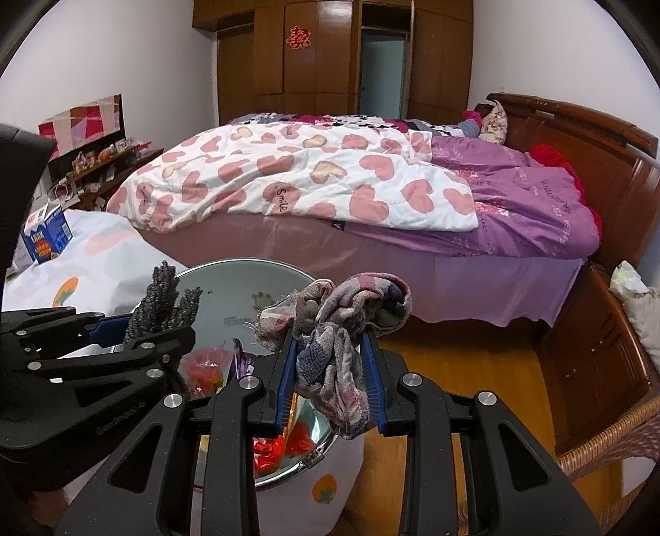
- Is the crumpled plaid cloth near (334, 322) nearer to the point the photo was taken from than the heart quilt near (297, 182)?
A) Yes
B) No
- A)
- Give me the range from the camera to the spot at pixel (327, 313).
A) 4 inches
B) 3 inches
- A)
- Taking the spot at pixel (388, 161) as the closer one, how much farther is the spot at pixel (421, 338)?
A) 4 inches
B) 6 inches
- B)
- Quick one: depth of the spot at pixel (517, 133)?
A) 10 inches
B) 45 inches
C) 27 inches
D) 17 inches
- B)
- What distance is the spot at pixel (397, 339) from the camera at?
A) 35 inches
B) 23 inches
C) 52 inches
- A)
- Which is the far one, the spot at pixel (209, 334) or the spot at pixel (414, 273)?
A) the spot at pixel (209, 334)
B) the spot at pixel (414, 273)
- B)
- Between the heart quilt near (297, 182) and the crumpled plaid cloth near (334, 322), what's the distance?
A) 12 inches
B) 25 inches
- B)
